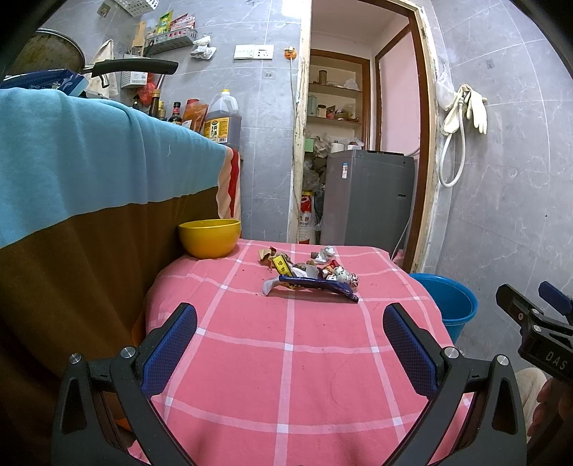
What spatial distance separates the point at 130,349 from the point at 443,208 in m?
1.245

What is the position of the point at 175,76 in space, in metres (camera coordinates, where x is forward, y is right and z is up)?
(0.684, -0.507, 0.742)

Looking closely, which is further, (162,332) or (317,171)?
(317,171)

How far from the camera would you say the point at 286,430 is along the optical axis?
0.131 meters

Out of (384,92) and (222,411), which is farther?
(384,92)

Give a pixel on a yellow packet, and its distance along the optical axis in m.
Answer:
(281, 265), 0.350 m

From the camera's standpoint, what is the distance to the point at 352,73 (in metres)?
1.815

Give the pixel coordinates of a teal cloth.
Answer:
(90, 161)

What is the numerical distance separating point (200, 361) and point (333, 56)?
2.543m

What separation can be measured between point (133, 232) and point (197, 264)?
0.520 ft

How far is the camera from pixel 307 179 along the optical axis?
6.019ft

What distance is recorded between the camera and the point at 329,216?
5.282 ft

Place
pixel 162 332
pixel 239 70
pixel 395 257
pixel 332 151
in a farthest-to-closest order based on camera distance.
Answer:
pixel 332 151, pixel 395 257, pixel 239 70, pixel 162 332

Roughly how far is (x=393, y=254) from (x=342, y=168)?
676mm

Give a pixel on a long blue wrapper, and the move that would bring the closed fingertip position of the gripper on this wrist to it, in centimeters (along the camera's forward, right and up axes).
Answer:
(315, 286), offset (18.9, 4.2, -3.2)

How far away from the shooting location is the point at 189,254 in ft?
1.402

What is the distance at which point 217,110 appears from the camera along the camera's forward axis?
637mm

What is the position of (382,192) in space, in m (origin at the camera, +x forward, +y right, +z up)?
(1.273, 0.596, 0.306)

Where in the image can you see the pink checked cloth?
(287, 358)

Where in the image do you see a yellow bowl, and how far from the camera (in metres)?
(210,238), 0.390 metres

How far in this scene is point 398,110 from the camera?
1402 millimetres

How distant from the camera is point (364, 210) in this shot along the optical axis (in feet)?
4.252
